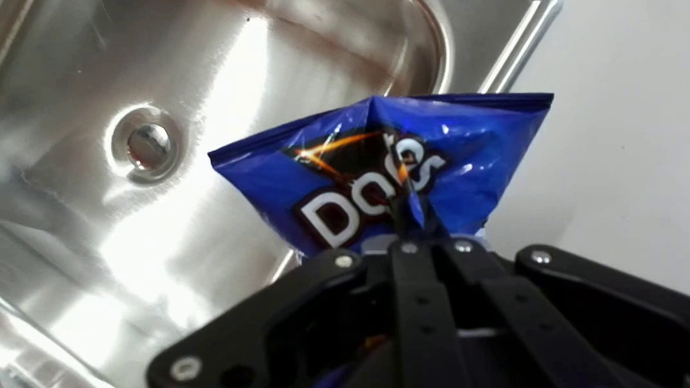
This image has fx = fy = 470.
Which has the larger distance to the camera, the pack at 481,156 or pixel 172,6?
pixel 172,6
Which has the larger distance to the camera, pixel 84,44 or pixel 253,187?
pixel 84,44
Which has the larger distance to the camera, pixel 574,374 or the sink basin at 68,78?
sink basin at 68,78
